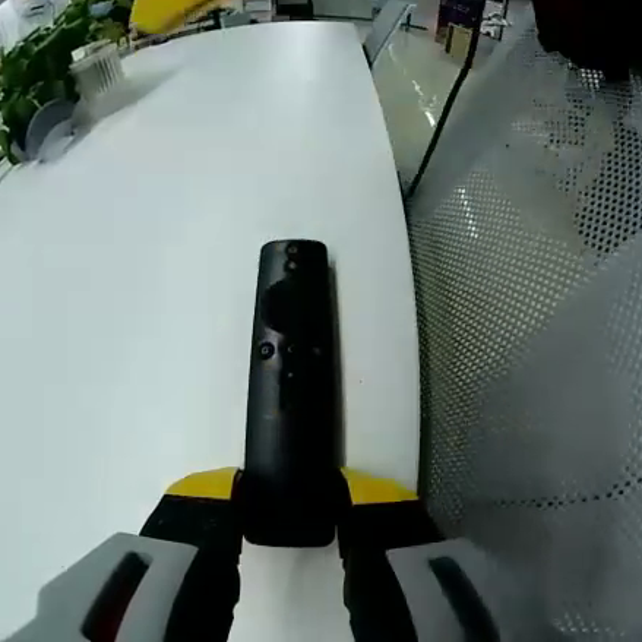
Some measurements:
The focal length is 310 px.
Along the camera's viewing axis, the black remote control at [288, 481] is 4.0 in out.
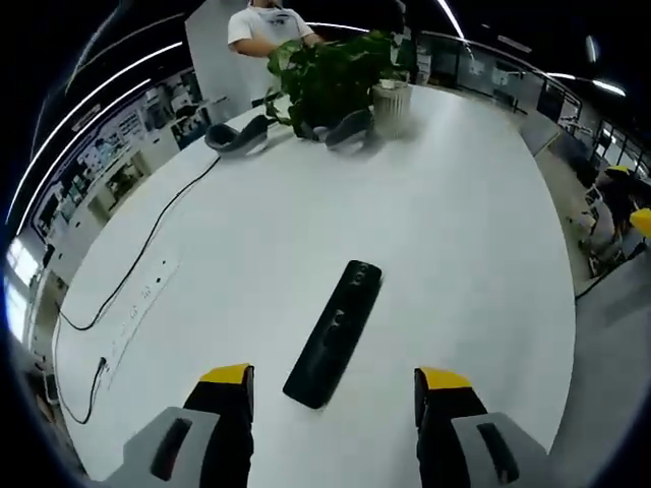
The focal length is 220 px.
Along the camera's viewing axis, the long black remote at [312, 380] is 6.4 in out.
